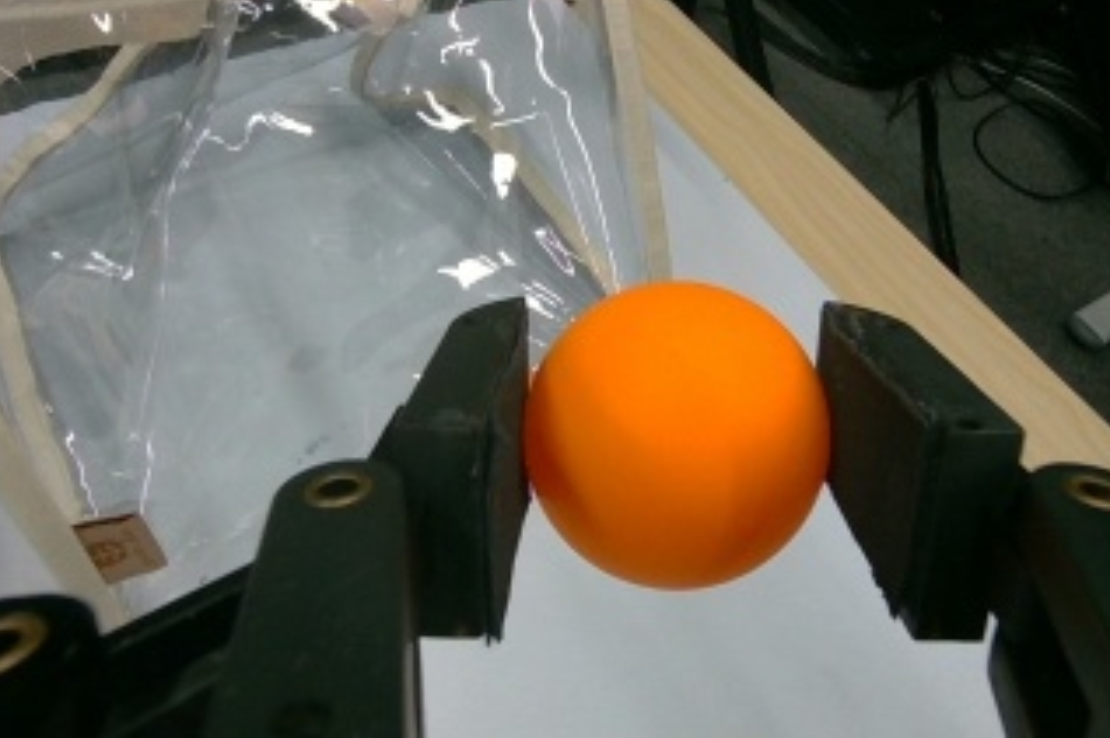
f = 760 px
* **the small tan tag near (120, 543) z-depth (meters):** 0.24
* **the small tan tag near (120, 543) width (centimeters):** 2
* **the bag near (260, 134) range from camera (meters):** 0.40
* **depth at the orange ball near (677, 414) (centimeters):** 8
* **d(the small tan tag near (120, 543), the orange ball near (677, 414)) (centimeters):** 23
